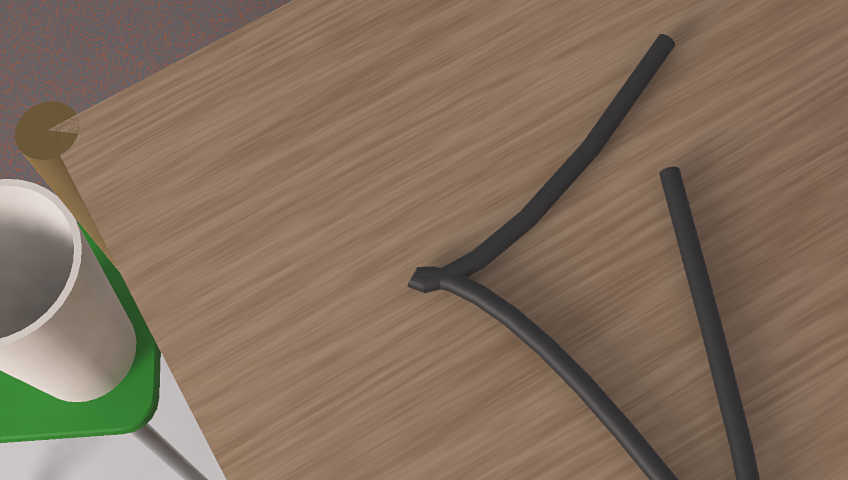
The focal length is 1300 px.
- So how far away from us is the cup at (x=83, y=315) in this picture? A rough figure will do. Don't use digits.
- fifty-two centimetres
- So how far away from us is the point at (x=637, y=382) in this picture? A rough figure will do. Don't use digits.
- thirty-four centimetres
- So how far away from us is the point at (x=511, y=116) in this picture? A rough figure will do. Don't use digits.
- thirty-seven centimetres
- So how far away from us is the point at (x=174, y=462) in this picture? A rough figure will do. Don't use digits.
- sixty-seven centimetres
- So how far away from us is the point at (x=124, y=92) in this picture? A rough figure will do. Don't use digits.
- thirty-nine centimetres
